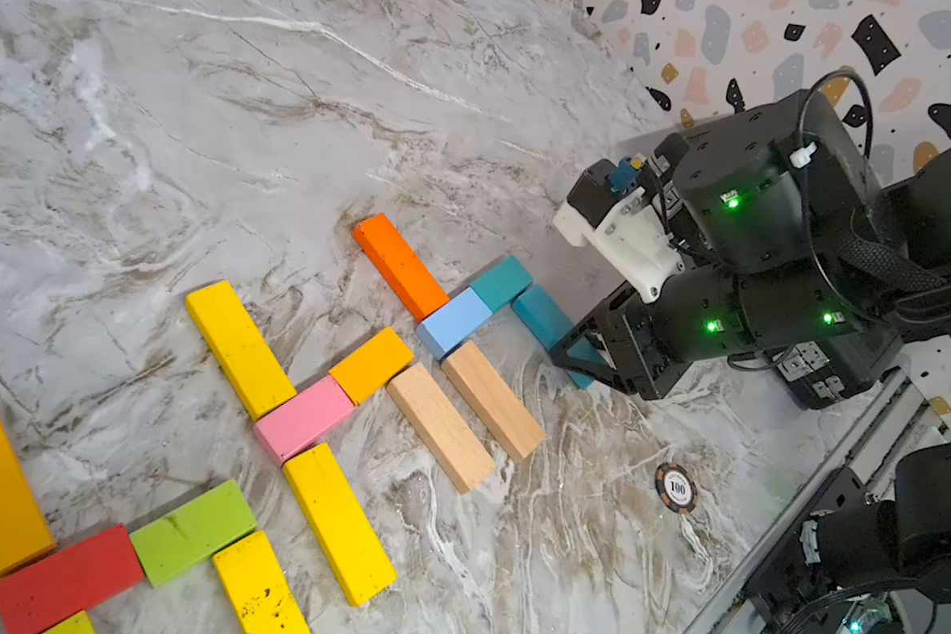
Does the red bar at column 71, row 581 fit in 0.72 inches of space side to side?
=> no
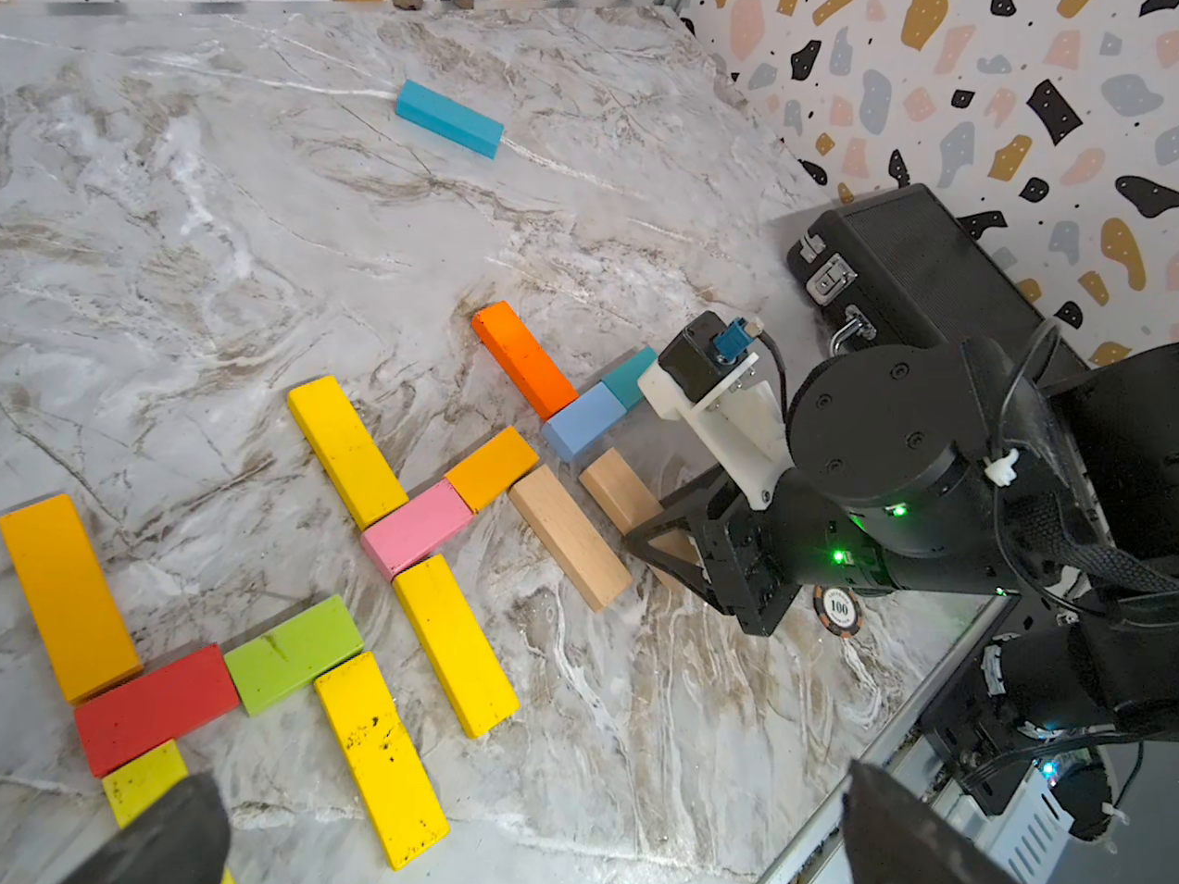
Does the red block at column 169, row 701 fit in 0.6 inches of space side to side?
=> no
